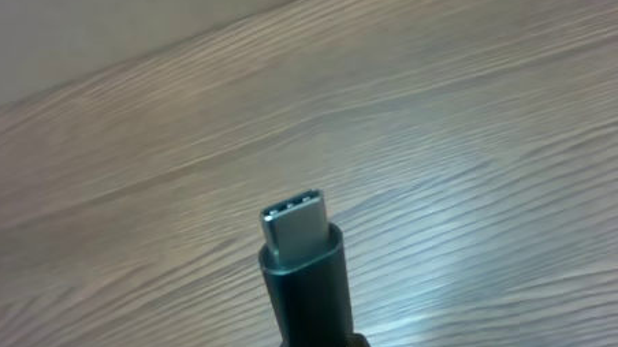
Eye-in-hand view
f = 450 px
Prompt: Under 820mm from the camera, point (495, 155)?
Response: yes

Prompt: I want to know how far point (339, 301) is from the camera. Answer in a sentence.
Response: It's roughly 79mm from the lens.

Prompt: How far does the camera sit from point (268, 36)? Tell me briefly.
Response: 526mm, roughly.

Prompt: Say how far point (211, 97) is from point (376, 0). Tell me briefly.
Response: ~217mm

